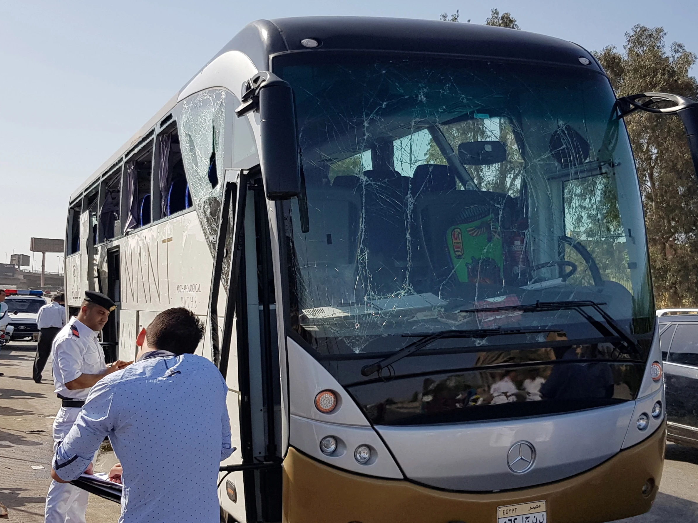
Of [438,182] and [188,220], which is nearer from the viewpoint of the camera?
[438,182]

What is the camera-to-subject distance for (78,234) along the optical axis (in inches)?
572

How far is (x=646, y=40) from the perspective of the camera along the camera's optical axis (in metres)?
37.3

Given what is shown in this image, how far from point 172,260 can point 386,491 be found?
3.03 m

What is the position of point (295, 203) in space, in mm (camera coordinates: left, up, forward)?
(296, 320, 4569)

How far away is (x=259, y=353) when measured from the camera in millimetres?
4880

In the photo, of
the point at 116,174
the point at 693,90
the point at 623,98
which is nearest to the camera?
the point at 623,98

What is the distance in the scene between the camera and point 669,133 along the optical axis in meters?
35.7

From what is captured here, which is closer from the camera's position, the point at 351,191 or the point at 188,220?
the point at 351,191

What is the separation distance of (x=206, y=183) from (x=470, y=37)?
6.65 ft

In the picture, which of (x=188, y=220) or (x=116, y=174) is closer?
(x=188, y=220)

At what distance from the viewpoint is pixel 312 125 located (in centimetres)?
470

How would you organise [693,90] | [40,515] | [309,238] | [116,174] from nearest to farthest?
[309,238], [40,515], [116,174], [693,90]

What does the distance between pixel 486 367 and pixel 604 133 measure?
1.86 metres

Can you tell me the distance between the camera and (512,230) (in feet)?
15.8

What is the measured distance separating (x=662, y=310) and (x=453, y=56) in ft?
20.2

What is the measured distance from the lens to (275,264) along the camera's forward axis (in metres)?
4.56

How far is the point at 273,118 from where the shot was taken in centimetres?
419

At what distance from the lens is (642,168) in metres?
36.6

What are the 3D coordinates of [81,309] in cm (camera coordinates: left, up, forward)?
(196, -35, 603)

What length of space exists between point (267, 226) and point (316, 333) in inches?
30.8

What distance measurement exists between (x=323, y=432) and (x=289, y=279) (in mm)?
849

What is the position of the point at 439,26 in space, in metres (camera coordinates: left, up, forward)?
(-0.59, 1.52, 5.37)
